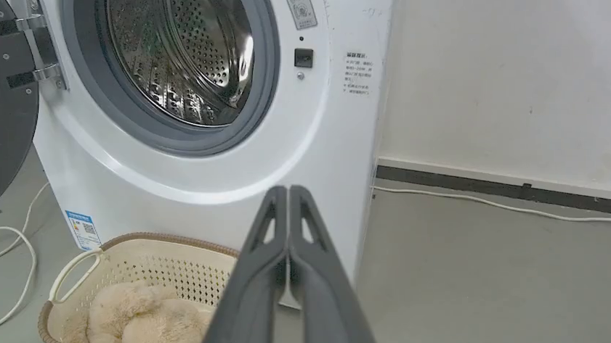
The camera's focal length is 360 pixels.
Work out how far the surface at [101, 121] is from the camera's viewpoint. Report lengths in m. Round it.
The depth is 0.57 metres.
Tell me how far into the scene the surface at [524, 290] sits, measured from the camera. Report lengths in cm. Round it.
It's 74 centimetres away.
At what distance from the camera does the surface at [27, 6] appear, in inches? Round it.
That's 19 inches.
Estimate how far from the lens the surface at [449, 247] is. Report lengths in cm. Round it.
85 centimetres from the camera.
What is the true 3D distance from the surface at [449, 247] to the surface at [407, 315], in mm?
About 233 millimetres apart.
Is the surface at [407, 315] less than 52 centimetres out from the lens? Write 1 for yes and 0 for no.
0
